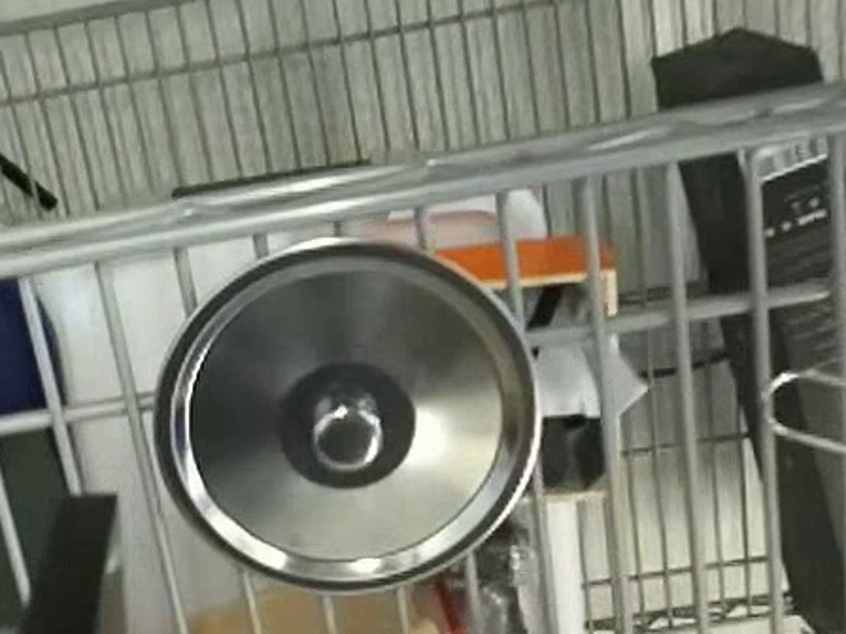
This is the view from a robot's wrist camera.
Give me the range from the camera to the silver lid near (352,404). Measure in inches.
~13.8 in
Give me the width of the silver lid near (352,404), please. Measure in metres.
~0.094 m
